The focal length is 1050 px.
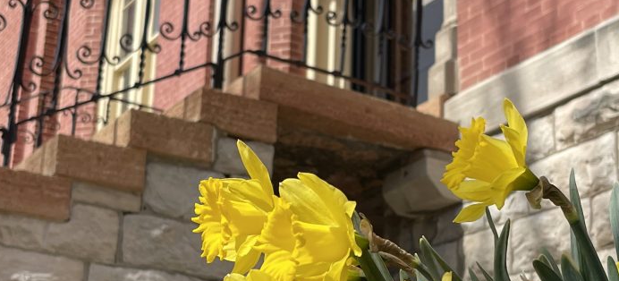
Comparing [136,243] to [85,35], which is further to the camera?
[85,35]

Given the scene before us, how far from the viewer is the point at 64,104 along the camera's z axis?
11019 millimetres

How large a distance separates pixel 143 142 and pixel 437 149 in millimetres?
1514

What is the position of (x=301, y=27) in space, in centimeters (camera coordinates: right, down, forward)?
(-5, -78, 723)

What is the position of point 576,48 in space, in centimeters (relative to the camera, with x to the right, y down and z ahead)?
(114, -39, 445)

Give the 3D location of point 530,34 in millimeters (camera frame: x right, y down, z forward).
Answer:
(1022, -489, 4811)

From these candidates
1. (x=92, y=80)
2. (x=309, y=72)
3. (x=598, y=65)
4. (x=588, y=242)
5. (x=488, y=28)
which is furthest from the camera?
(x=92, y=80)

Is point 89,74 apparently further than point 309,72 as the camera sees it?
Yes

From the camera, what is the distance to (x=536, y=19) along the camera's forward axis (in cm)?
479

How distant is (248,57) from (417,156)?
2610 mm

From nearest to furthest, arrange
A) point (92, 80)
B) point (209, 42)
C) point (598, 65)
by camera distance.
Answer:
point (598, 65)
point (209, 42)
point (92, 80)

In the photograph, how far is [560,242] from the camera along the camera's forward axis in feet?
14.2

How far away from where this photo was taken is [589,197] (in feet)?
14.0

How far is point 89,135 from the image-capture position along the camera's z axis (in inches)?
401

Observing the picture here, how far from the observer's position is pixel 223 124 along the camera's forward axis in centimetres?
458

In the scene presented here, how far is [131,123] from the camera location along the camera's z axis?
438 cm

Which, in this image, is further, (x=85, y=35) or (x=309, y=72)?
(x=85, y=35)

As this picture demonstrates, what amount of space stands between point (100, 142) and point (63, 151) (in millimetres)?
153

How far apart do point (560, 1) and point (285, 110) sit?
1332 millimetres

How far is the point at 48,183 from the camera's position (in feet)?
13.8

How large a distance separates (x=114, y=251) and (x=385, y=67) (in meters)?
2.60

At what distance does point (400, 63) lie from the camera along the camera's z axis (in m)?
6.93

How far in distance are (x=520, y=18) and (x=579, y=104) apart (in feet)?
2.17
